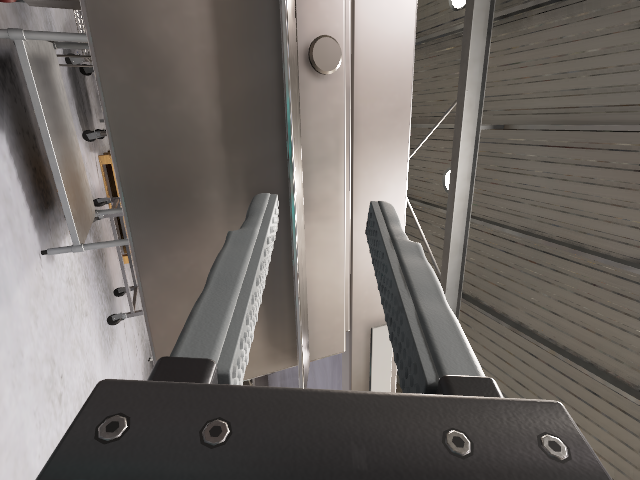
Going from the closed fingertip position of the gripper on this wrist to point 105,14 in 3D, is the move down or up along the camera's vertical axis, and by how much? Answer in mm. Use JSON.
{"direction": "up", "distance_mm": 99}

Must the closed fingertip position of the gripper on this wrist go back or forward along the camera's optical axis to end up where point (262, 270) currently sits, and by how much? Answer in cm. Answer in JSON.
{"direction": "back", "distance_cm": 5.1}

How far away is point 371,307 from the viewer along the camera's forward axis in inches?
13.50

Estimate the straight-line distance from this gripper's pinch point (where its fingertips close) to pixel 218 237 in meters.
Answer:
0.093

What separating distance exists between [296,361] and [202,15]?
0.240 metres

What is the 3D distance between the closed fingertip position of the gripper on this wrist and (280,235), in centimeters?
8.5

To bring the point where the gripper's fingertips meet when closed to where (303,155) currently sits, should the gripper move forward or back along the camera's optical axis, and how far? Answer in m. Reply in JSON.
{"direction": "forward", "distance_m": 0.070}

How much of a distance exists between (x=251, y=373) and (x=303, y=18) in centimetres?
24.3

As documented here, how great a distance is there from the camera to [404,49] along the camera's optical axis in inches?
11.05

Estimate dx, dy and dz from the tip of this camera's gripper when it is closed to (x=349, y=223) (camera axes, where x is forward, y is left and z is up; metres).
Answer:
(0.133, -0.023, 0.002)

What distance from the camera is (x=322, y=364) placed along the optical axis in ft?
1.818

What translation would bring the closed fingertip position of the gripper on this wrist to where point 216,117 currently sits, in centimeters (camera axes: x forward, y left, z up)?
(4.3, 6.2, 6.0)

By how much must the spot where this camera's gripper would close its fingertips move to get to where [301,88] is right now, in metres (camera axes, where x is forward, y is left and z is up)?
(0.057, 0.013, 0.083)

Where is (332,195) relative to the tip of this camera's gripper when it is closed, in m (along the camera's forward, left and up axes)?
(0.087, -0.008, 0.019)

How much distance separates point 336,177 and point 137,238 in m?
0.133

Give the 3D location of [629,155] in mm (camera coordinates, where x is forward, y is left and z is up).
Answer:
(3853, -3328, 909)

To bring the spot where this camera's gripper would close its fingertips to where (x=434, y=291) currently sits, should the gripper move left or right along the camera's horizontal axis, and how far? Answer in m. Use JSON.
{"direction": "right", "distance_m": 0.032}

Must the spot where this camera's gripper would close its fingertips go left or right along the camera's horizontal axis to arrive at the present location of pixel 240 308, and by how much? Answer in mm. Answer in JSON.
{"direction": "left", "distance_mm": 22}

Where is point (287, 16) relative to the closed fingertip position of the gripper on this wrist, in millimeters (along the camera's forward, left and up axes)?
(9, 17, 98)

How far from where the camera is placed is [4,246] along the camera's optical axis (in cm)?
156.7
